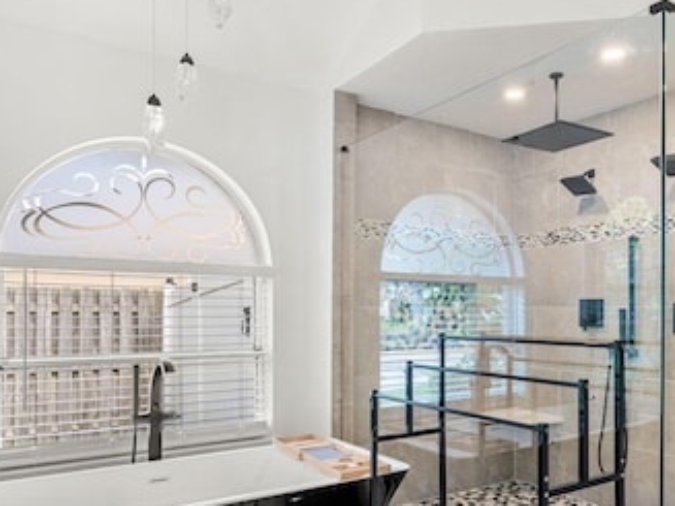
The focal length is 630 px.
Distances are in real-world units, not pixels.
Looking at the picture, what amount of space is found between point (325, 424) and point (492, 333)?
1.12 m

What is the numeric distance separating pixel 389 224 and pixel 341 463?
1.34 meters

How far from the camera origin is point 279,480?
303 cm

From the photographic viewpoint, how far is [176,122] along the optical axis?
3354 mm

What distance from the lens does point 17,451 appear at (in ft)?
9.64

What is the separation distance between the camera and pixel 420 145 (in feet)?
11.3

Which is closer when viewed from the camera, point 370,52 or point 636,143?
point 636,143

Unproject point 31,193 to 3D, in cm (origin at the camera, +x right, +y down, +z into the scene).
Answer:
(-137, -26, 311)

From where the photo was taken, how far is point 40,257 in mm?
3050

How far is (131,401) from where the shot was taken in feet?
10.6

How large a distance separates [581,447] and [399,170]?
1.90 m

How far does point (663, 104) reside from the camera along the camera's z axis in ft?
6.47

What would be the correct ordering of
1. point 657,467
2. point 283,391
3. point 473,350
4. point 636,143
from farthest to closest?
point 283,391 > point 473,350 > point 636,143 > point 657,467

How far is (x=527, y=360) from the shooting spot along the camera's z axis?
9.24ft

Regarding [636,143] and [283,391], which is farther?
[283,391]

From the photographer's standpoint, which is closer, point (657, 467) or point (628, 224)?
point (657, 467)

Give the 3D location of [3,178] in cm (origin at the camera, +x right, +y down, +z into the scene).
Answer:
(-142, -30, 296)

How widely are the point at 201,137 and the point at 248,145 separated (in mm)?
257

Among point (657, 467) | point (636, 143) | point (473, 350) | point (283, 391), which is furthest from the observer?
point (283, 391)

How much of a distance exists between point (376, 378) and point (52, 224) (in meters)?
1.76

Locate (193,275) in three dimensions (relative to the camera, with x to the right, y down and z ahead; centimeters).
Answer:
(-74, 13, 342)

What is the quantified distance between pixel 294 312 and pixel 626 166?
1946 millimetres

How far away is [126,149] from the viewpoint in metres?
3.32
